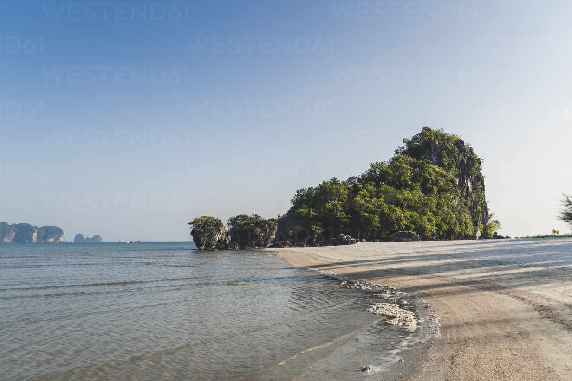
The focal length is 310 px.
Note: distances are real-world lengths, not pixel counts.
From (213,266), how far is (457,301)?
93.9 ft

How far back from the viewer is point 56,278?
27.0 m

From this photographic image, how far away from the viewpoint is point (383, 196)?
76.9 metres

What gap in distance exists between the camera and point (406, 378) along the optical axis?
21.7 feet

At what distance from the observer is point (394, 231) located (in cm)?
7200

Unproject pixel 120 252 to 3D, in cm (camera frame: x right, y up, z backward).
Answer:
(-4255, -1610, -7925)

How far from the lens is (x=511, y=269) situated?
1884 centimetres

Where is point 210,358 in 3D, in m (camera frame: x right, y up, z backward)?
(-2.12, -4.74, -8.64)

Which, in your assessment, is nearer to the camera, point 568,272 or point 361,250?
point 568,272

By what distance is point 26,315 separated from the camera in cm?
1384

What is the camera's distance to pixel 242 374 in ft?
24.7

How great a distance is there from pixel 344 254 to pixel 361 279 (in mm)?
19206

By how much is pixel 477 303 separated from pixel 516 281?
524cm

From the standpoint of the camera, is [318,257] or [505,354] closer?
[505,354]

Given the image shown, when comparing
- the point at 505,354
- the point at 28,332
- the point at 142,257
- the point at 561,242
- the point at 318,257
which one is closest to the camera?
the point at 505,354

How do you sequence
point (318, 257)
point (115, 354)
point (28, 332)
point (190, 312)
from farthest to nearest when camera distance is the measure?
1. point (318, 257)
2. point (190, 312)
3. point (28, 332)
4. point (115, 354)

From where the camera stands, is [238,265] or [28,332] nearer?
[28,332]

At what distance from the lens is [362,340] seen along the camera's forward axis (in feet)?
31.1

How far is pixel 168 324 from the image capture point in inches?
479

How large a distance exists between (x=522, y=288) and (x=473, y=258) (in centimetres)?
1191

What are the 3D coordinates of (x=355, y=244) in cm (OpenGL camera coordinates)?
(1315, -1016, -5825)

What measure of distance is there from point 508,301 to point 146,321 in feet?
47.4

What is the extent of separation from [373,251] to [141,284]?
27237 mm
